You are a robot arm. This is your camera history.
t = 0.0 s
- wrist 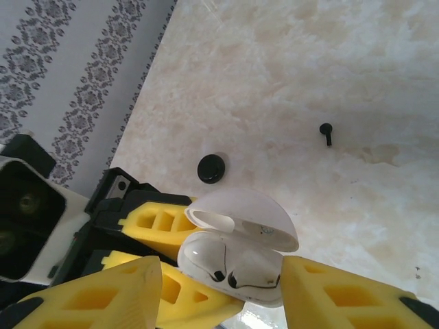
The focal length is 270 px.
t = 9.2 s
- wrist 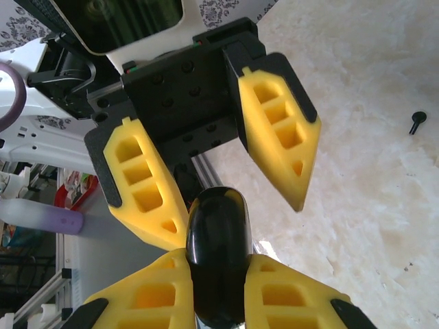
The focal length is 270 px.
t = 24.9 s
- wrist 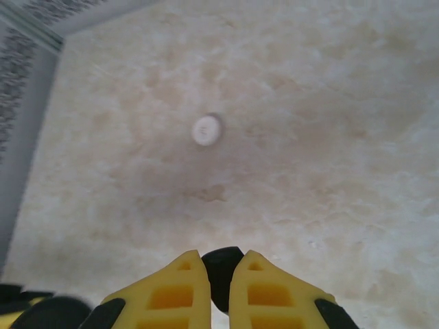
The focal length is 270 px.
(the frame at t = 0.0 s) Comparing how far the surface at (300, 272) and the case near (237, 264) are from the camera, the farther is the case near (237, 264).
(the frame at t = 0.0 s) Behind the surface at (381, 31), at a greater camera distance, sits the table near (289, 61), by 6.7 cm.
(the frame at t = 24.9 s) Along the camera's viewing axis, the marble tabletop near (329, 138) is 35.9 cm out.
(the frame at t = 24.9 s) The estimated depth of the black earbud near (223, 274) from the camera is 8.3 cm.
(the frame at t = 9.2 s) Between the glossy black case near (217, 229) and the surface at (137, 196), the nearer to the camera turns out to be the glossy black case near (217, 229).
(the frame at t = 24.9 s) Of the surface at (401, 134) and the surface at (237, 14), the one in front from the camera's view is the surface at (401, 134).
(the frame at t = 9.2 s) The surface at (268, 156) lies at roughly 12.0 cm from the camera.
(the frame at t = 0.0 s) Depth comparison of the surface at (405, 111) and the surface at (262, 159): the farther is the surface at (262, 159).
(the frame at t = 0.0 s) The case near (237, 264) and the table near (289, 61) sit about 40.7 cm from each other.
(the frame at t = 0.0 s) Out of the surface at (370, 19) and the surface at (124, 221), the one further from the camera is the surface at (370, 19).
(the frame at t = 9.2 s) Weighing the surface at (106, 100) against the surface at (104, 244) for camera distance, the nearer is the surface at (106, 100).
